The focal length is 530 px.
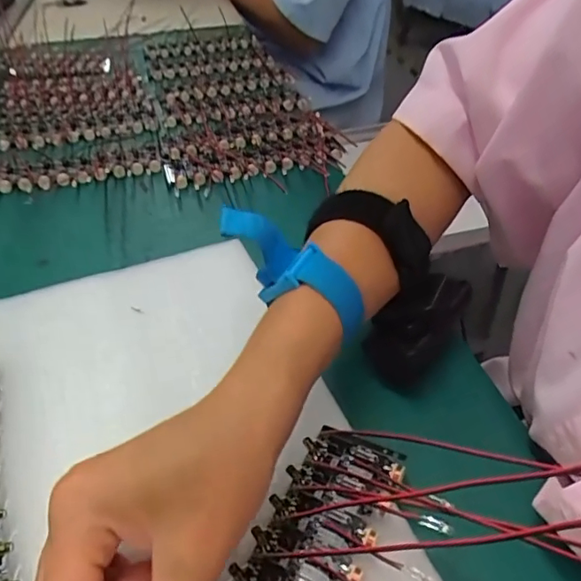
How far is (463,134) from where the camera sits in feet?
0.88

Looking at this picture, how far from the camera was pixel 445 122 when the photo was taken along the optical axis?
27.0cm

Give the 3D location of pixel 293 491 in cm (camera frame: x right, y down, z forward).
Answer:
(0.1, 8.7, 22.9)

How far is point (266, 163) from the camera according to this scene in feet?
1.58

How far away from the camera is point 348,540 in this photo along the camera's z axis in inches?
8.36

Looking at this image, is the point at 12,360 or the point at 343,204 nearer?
the point at 343,204

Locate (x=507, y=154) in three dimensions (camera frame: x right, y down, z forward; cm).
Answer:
(10.2, -6.4, 25.0)

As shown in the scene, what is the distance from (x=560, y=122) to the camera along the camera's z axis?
234 mm

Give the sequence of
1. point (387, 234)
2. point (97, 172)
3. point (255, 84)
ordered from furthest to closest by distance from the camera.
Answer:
point (255, 84) → point (97, 172) → point (387, 234)

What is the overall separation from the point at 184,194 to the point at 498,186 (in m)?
0.27

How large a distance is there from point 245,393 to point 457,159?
167 mm

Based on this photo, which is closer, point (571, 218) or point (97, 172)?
point (571, 218)

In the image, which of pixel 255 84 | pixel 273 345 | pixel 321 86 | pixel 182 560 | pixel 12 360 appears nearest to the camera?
pixel 182 560

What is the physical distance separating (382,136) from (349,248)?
78 millimetres

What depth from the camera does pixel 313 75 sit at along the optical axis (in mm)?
1103

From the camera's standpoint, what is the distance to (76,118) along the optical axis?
0.57m

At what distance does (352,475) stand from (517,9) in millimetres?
236

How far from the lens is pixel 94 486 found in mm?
162

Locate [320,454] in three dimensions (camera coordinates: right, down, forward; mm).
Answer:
(14, 75, 244)

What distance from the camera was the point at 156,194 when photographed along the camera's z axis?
0.46 metres

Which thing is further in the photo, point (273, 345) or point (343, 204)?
point (343, 204)

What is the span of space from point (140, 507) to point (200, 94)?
0.53m

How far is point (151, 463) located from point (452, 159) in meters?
0.21
